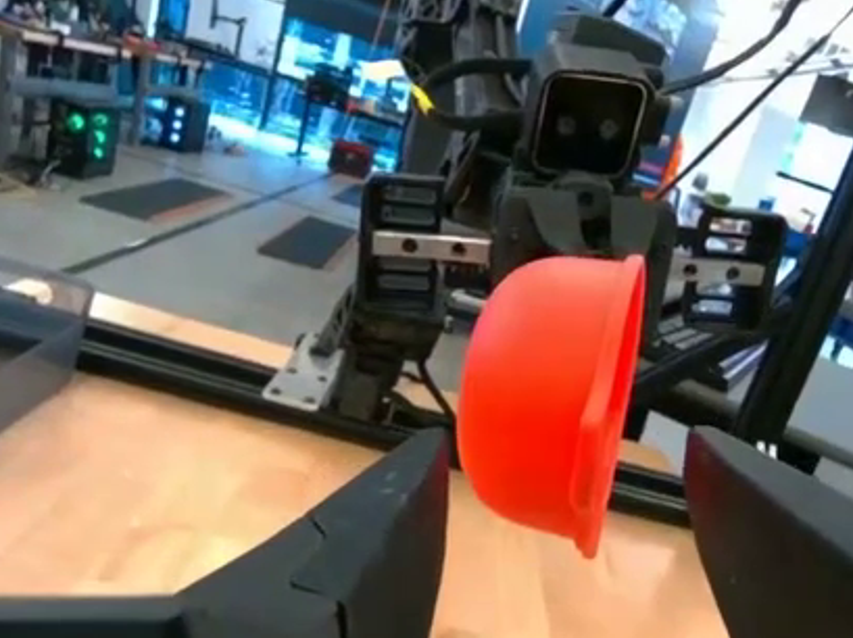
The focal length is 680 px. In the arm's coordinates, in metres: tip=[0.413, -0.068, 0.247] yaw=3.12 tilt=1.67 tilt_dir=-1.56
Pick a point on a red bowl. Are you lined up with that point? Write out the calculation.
Red bowl: pixel (553, 393)
Going straight down, the gripper lands: below the picture
Offset right in the picture: about -0.004 m
Offset up in the picture: about 0.006 m
Picture right, in the arm's axes = (cos(yaw), sin(yaw)) = (cos(3.12), sin(3.12)) = (-1.000, 0.022)
Picture up, in the arm's axes = (-sin(yaw), cos(yaw)) = (-0.022, -1.000)
Move = offset right * picture right + offset up * picture up = -0.004 * (-1.000, 0.022) + 0.006 * (-0.022, -1.000) = (0.004, -0.006) m
Target = tip + move = (0.413, -0.068) + (0.004, -0.006) = (0.417, -0.074) m
Distance to move = sqrt(0.004^2 + (-0.006)^2) = 0.007 m
Lined up (within 0.02 m)? 0.007 < 0.02, so yes
